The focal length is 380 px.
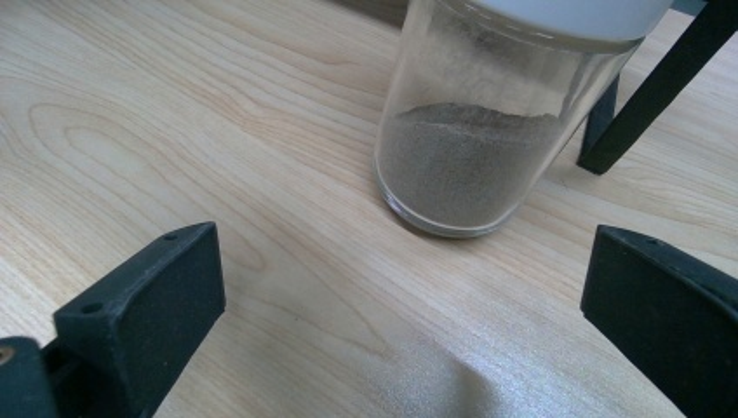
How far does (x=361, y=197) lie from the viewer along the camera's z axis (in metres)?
0.18

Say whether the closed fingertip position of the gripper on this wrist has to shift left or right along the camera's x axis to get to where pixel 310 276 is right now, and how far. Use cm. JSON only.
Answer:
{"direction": "left", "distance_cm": 3.1}

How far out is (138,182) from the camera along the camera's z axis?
16.4 centimetres

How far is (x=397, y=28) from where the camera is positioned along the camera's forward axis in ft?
0.94

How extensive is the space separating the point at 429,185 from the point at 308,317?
0.218 ft

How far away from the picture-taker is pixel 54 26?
0.736ft

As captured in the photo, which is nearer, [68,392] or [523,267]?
[68,392]

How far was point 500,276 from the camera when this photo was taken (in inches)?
6.29

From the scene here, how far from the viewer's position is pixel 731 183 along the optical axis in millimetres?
220

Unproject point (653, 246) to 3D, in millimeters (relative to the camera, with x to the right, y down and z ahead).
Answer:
(61, 8, 80)

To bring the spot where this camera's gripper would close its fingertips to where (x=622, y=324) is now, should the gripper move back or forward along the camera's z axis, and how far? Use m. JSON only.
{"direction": "back", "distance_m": 0.029}

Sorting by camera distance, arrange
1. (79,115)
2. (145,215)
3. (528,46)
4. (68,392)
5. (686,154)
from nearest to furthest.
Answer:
(68,392) → (528,46) → (145,215) → (79,115) → (686,154)

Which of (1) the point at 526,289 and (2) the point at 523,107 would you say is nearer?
(2) the point at 523,107

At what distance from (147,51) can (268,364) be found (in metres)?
0.20

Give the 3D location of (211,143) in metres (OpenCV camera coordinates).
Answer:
(-0.076, -0.032, 0.184)

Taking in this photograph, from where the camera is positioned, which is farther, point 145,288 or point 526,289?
point 526,289

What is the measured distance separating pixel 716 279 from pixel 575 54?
6.3cm

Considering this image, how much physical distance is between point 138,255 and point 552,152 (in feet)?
0.42

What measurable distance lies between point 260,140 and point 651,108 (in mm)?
189

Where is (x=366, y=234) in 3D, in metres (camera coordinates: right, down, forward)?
(-0.001, 0.011, 0.164)

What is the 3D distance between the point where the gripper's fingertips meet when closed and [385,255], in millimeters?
48

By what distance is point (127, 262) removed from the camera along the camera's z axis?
0.07 m

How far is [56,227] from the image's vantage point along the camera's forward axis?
14.6 centimetres

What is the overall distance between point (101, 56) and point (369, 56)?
6.22 inches

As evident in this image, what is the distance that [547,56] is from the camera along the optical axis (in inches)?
3.93

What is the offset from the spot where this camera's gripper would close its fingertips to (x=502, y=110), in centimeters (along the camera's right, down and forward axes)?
(3.2, -3.6, 0.2)

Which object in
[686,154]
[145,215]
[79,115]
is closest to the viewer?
[145,215]
